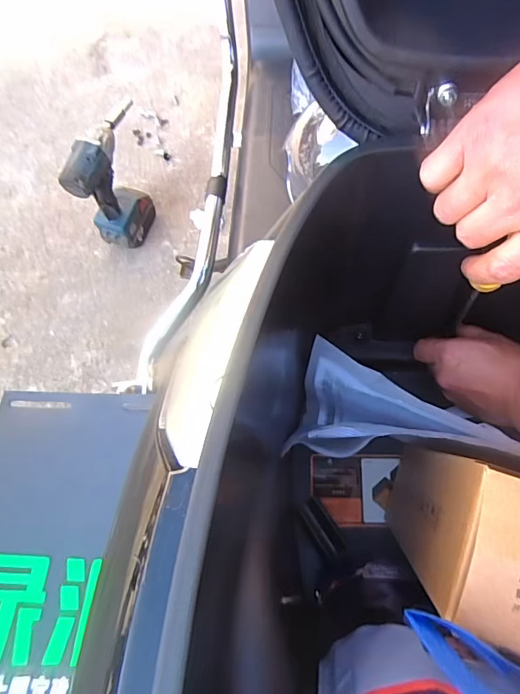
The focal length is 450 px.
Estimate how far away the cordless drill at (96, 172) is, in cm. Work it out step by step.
Opposite edges: (110, 113), (139, 247)
Actual size ≈ 26.9 cm
Apparent size = √((139 − 110)² + (247 − 113)²) = 137 px
Depth = focal length × actual size ÷ apparent size = 450 × 26.9 ÷ 137 = 88.4 cm
